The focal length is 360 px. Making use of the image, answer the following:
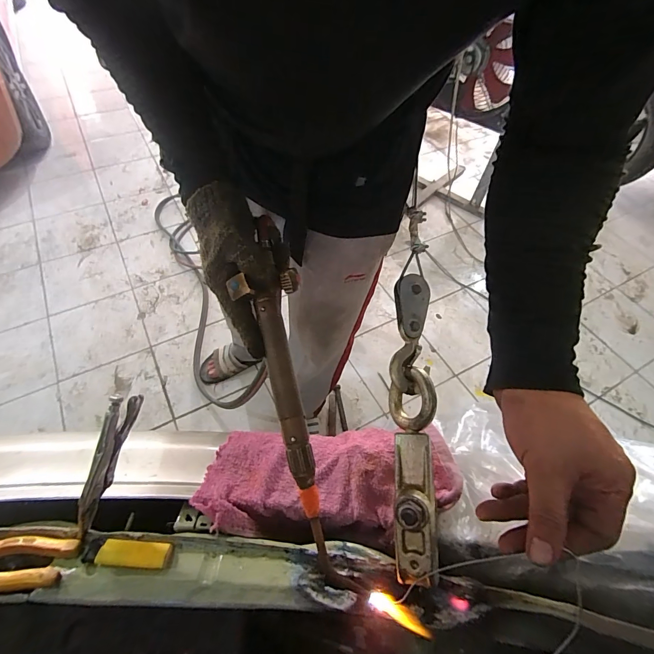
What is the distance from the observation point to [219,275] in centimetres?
36.3

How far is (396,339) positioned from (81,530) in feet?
3.793

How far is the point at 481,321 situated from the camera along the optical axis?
59.62 inches

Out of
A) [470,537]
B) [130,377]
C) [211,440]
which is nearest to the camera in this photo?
[470,537]

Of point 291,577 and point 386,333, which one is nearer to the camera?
point 291,577

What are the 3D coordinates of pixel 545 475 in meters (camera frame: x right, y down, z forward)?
(0.150, 0.101, 0.246)

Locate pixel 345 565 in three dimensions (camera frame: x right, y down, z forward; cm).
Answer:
(1.9, 24.6, 37.1)

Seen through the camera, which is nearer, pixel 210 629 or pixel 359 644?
pixel 210 629

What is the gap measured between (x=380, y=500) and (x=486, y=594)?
132 millimetres

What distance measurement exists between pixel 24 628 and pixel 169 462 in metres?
0.199

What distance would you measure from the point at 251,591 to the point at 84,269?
1.672m

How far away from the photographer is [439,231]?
1.766m

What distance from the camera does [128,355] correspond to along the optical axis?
1327mm

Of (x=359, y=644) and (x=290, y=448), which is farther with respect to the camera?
(x=359, y=644)

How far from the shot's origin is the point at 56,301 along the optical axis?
4.908 feet

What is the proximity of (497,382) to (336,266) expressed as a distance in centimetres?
30.9

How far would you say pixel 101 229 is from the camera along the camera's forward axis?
1.760m

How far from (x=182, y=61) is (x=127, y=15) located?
5.1 centimetres

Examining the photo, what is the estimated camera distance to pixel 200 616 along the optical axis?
1.301 ft

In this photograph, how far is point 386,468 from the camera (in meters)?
0.440

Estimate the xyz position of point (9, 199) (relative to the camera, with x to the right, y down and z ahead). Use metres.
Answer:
(-1.738, -0.699, 1.966)

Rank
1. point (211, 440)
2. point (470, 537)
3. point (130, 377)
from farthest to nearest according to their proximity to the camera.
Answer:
point (130, 377), point (211, 440), point (470, 537)

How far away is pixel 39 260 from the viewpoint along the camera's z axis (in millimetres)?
1626
